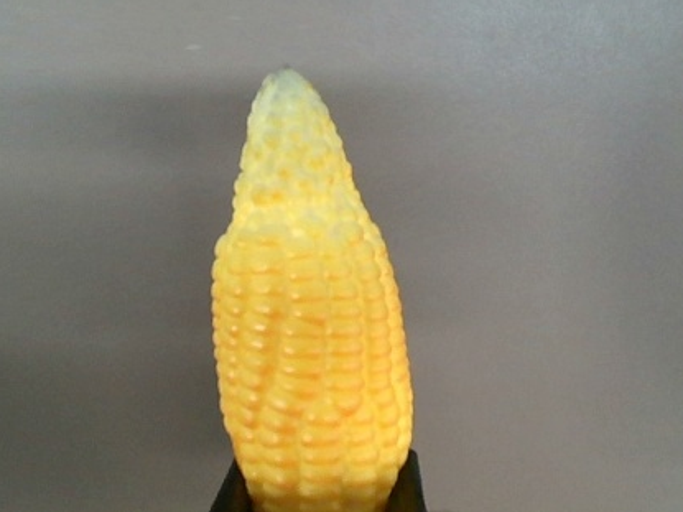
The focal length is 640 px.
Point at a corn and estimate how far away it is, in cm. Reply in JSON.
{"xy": [316, 395], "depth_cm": 12.8}
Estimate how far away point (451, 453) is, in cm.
34.8
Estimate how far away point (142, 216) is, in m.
0.315
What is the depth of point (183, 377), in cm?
34.2
